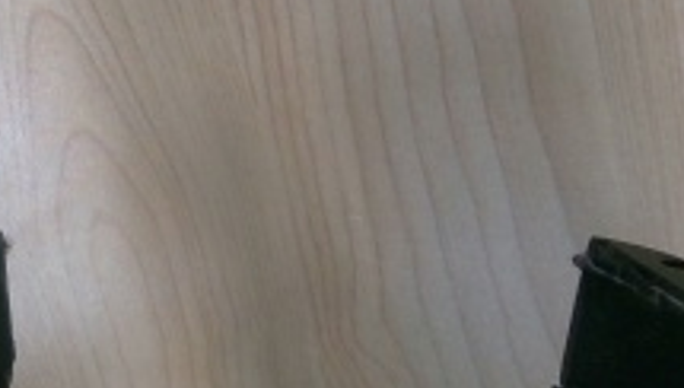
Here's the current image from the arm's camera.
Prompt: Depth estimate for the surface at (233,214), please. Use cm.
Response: Estimated at 17.2 cm.

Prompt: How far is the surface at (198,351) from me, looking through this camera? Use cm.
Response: Around 17.3 cm.

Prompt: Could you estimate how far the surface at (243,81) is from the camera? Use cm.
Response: About 17.0 cm.

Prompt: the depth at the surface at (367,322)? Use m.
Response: It's about 0.182 m away.

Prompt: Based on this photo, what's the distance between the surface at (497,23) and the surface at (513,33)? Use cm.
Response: ~0.5 cm

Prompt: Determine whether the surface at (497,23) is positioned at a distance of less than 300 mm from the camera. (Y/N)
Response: Y

